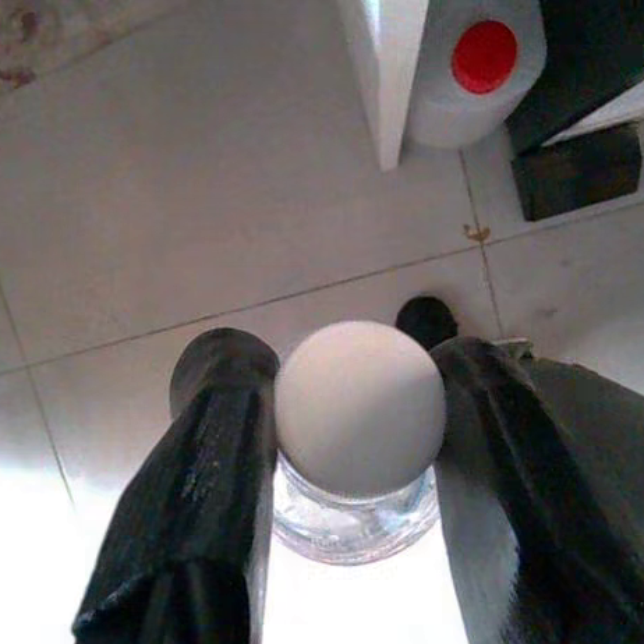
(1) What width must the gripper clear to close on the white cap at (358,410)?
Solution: 2.5 cm
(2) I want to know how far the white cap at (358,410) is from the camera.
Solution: 8.4 cm
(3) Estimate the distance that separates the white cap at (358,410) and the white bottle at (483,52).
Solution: 40.2 cm
